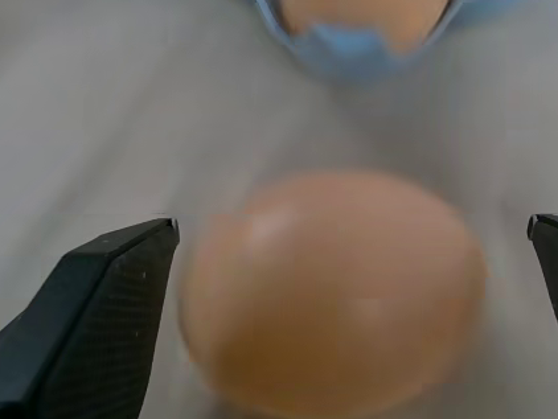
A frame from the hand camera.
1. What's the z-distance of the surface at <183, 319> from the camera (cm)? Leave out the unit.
9.6
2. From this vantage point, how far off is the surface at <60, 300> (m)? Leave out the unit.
0.068
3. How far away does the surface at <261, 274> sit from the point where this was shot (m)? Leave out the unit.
0.086
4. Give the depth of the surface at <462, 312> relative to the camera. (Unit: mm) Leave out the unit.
86
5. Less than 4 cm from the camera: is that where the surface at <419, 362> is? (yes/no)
no
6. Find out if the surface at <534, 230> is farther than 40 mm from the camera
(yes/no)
yes
